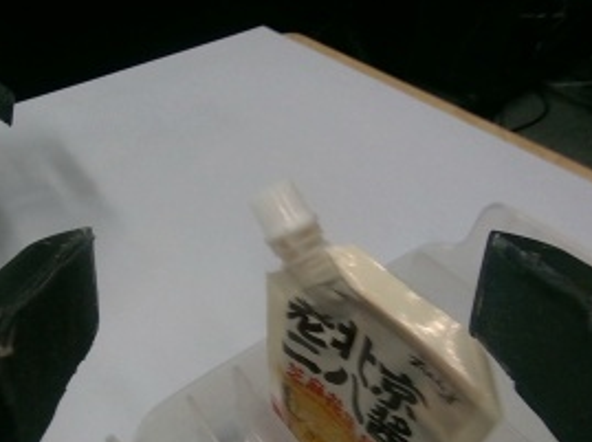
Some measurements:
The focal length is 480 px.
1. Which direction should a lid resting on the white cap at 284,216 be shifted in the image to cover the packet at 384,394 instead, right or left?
right
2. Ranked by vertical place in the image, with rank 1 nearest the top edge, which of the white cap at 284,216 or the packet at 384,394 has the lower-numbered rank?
the white cap
